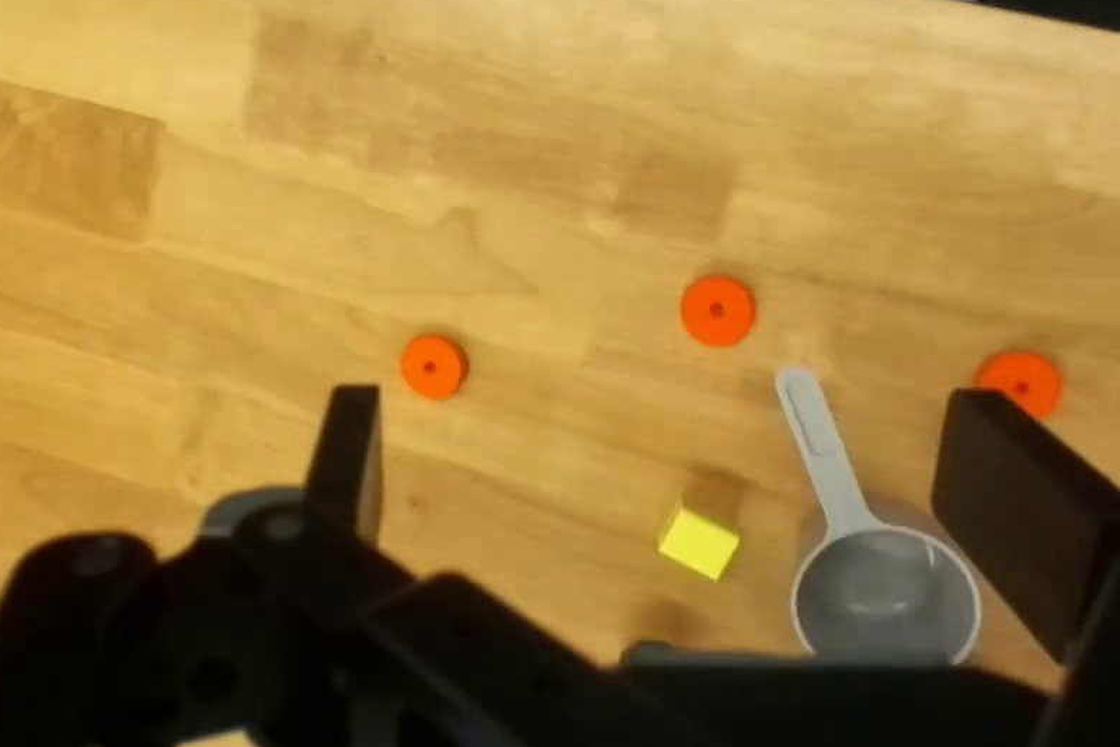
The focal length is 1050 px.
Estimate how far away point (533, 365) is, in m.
0.578
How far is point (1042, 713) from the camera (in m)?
0.084
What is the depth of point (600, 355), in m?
0.568
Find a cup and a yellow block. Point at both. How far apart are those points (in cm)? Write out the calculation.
Cup: pixel (887, 606), depth ≈ 55.6 cm
Yellow block: pixel (696, 542), depth ≈ 54.8 cm
Offset across the image ≈ 10.9 cm
Depth offset = 55.6 − 54.8 = 0.8 cm
Distance = √(offset across the image² + depth offset²) = √(10.9² + 0.8²) = 10.9 cm
